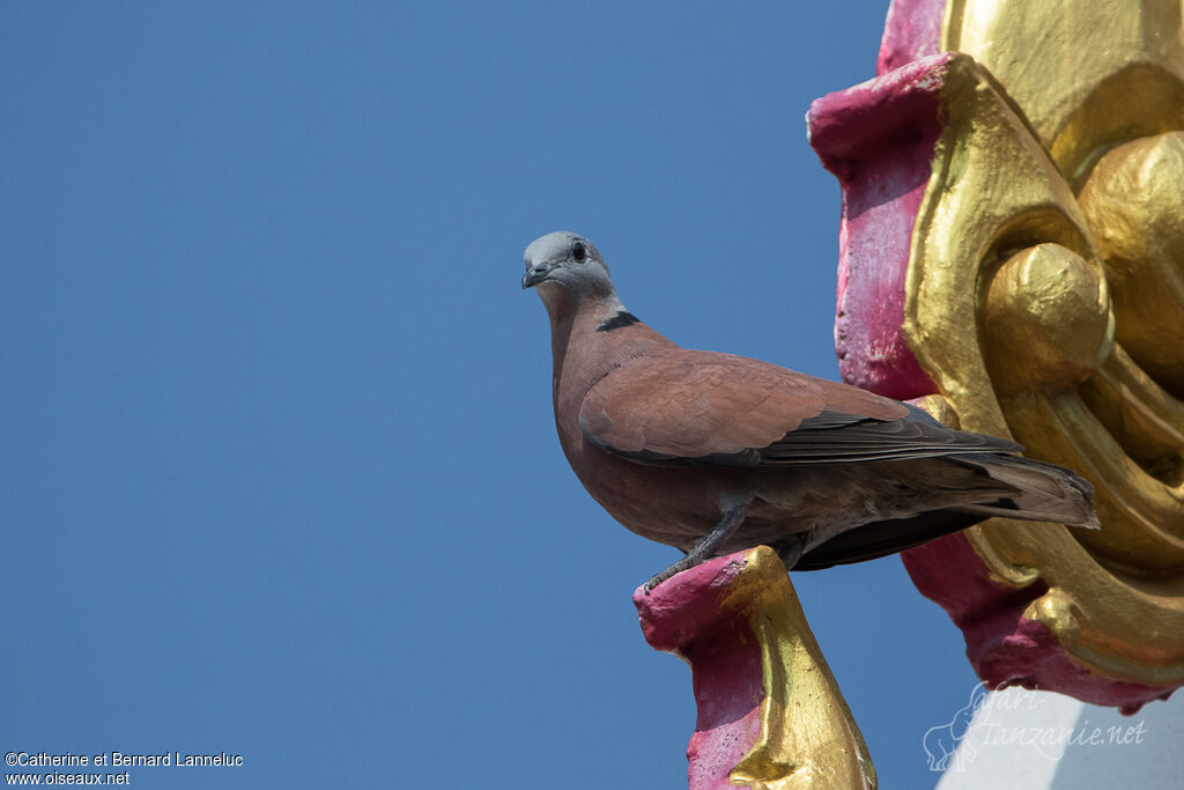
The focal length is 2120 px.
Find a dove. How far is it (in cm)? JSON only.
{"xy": [759, 444], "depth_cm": 67.6}
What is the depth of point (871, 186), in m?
0.78
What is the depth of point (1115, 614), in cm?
77.7
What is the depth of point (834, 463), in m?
0.68
